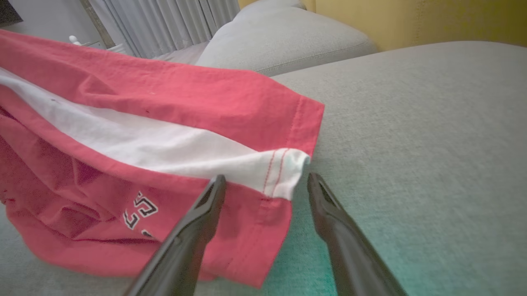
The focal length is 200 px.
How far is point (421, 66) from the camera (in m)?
0.248
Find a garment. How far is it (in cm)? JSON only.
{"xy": [125, 126], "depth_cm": 13.3}
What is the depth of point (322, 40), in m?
0.534
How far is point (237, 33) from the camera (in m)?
0.828
